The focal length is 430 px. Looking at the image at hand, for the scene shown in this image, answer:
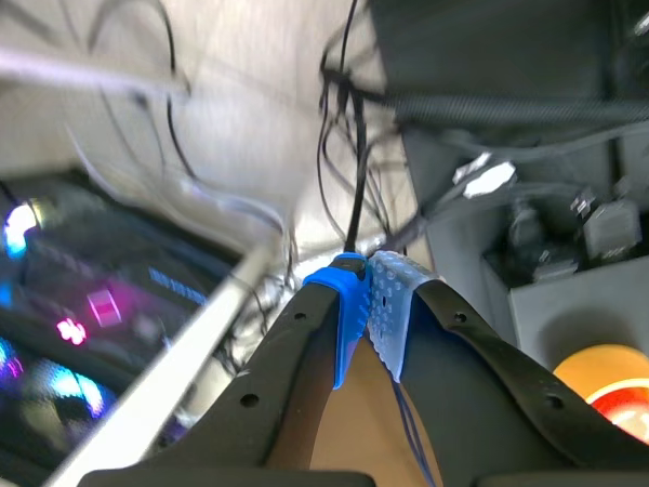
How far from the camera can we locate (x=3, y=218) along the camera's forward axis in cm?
75.8

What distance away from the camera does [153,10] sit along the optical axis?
794mm

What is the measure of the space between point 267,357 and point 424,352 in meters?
0.039

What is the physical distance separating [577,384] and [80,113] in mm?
953

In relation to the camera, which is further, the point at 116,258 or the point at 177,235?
the point at 177,235

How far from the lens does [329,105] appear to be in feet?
2.639

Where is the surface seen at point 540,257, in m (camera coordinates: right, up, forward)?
(0.160, -0.010, 0.310)

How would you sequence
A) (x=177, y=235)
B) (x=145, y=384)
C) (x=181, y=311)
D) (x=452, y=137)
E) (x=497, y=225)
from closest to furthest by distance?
(x=452, y=137)
(x=497, y=225)
(x=145, y=384)
(x=181, y=311)
(x=177, y=235)

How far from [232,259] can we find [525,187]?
657 mm

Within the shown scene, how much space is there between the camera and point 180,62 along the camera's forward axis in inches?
32.06

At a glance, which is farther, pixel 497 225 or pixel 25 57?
pixel 25 57

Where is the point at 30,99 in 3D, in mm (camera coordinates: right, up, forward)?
(-592, 291, 867)

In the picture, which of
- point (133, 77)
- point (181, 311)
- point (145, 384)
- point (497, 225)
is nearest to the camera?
point (497, 225)

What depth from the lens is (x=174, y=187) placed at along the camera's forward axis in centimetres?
88.6

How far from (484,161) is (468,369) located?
27.1 cm

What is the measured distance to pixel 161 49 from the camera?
0.812 m

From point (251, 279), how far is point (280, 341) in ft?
2.108

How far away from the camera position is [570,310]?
28.8 cm

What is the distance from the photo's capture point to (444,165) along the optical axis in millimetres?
341

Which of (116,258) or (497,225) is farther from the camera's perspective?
(116,258)

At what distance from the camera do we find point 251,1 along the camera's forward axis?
77.0cm

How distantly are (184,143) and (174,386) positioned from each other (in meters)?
0.533

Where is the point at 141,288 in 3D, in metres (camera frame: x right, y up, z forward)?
(-0.327, -0.080, 0.760)
